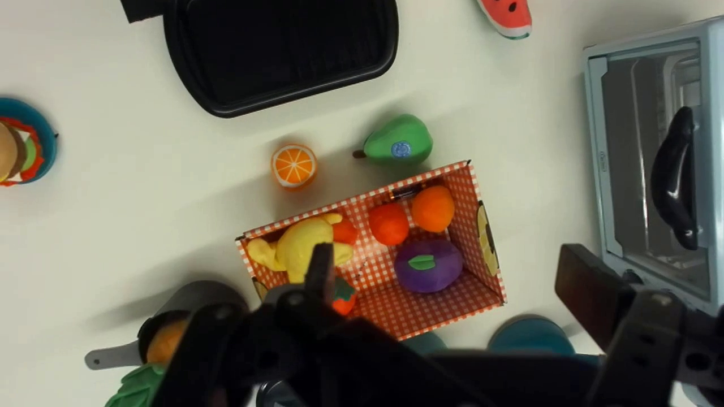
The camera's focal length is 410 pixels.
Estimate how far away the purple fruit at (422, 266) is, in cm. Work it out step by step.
Actual size ≈ 8.3 cm
Edges: (394, 268), (462, 264)
Size in pixels = √((462 - 394)² + (268 - 264)²) = 68 px
Distance from the camera = focal length · actual size / size in pixels = 410 · 8.3 / 68 = 50.0 cm
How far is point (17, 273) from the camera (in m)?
0.516
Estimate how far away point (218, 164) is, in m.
0.514
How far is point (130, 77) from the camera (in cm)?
48.1
